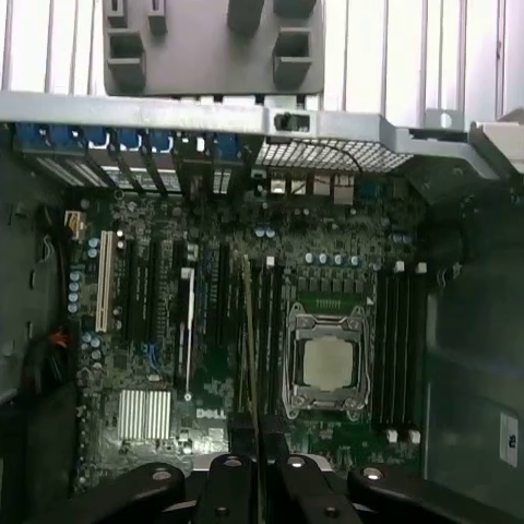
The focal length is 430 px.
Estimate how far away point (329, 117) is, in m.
0.240
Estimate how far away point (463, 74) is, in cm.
42.1
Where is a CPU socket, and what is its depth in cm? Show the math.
Pixel: (325, 379)
Edge pixels: (325, 314), (325, 409)
Size in the image = 409 - 314 = 95 px
Real size ≈ 8.3 cm
Depth = focal length × real size / size in the image = 430 × 8.3 / 95 = 37.6 cm
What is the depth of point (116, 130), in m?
0.262
